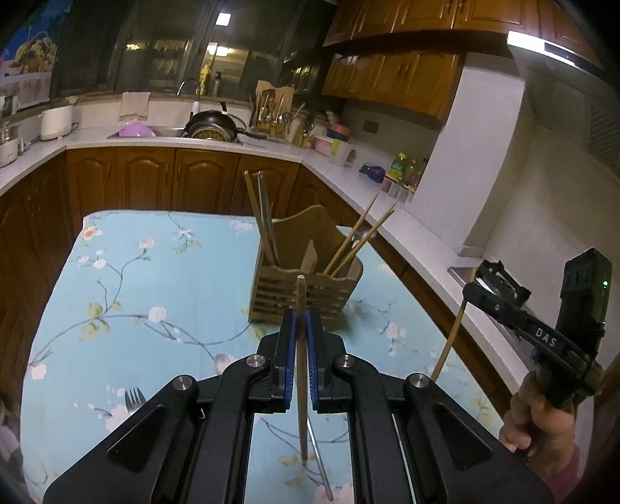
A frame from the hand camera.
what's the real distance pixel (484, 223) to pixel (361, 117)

Looks like 1.34 m.

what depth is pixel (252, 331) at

Looks like 0.35 m.

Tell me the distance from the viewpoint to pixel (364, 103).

Maybe 1.39 m.

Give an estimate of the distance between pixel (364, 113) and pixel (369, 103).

It's about 0.30 m.

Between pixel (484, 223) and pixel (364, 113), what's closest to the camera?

Pixel (484, 223), I think.

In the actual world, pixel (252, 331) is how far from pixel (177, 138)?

Roughly 1.15 m.

